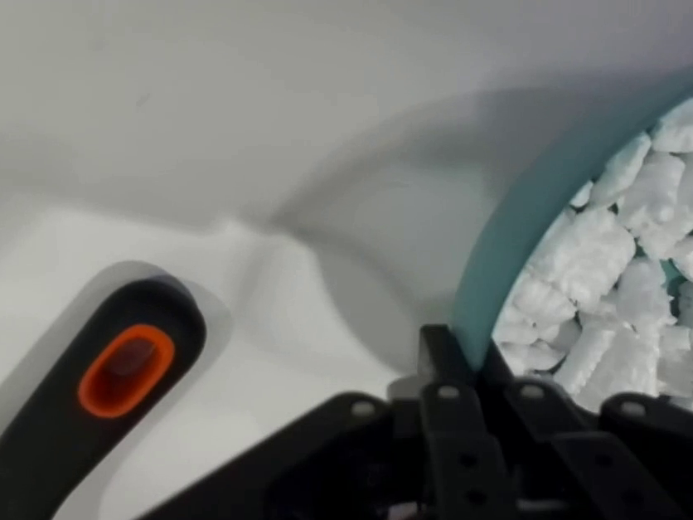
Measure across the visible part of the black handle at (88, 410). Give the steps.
Real size ≈ 3.3 cm
Opposite edges: (47, 374), (121, 438)
Apparent size = √((121 - 47)² + (438 - 374)²) = 98 px
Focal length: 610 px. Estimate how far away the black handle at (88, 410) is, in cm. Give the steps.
Distance = focal length × real size / apparent size = 610 × 3.3 / 98 = 20.5 cm
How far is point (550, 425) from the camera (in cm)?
11.6
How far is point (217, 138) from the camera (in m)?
0.199
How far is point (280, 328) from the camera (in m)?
0.233
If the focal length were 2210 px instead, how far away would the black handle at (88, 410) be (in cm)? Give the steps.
Distance = focal length × real size / apparent size = 2210 × 3.3 / 98 = 74.4 cm
